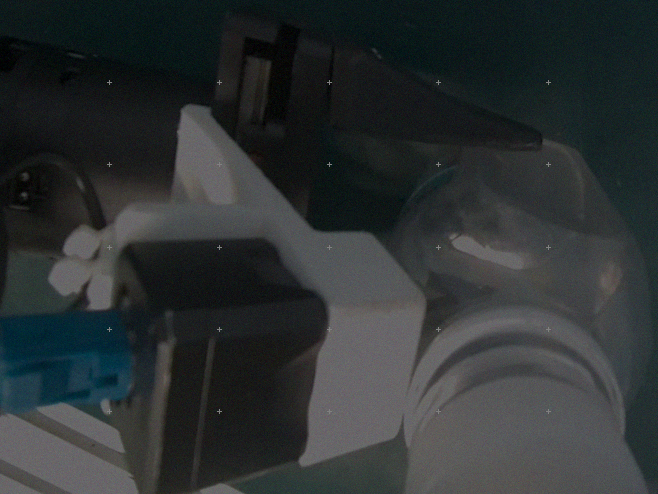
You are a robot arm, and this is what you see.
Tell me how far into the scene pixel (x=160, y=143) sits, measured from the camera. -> 17.3 cm
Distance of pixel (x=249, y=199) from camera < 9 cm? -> no
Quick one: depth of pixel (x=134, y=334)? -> 10.3 cm
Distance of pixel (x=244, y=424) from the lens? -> 10.3 cm
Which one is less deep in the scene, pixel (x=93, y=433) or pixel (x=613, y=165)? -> pixel (x=613, y=165)
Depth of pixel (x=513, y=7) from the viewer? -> 22.6 cm
